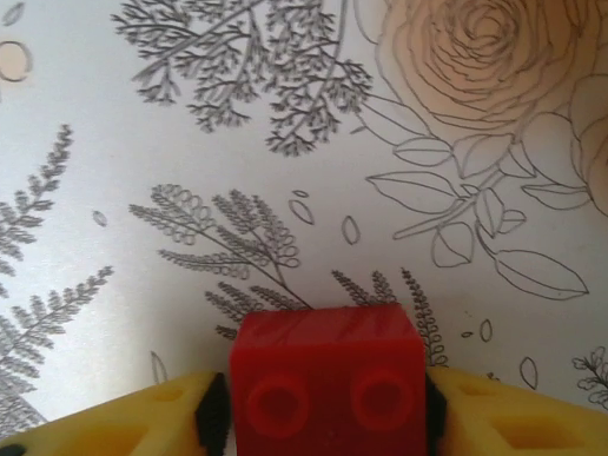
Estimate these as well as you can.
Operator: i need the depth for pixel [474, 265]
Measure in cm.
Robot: 9.1 centimetres
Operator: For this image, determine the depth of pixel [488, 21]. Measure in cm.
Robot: 8.5 centimetres
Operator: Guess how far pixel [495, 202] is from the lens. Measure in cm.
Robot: 9.0 centimetres
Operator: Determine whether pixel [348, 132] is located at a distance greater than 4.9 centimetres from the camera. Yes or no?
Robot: yes
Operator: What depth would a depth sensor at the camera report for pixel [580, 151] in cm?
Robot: 8.8 centimetres
